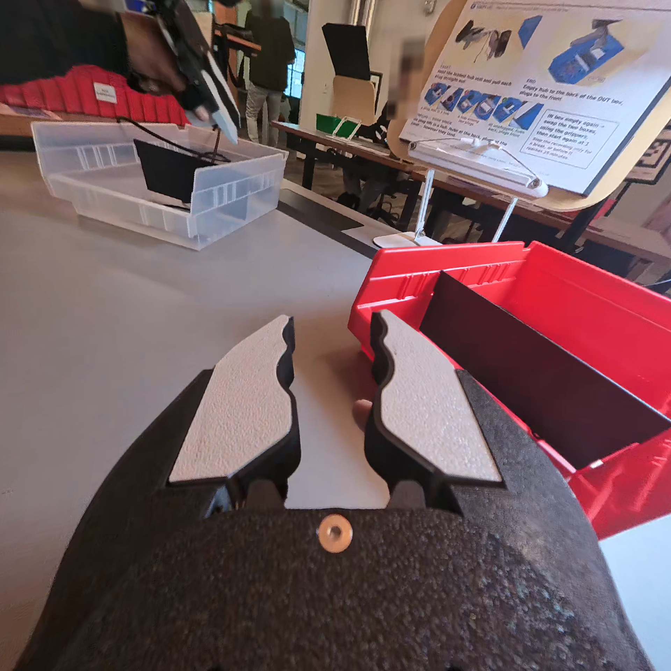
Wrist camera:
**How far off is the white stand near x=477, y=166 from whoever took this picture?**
39.3 centimetres

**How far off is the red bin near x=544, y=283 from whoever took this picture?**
36.9 centimetres

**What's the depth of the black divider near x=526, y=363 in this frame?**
23.7 centimetres

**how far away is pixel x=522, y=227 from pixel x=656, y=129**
128.9 centimetres

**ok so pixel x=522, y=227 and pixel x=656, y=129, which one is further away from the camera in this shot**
pixel x=522, y=227

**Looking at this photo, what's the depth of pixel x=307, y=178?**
248.0 centimetres

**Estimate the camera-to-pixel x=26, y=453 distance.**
16.2 centimetres

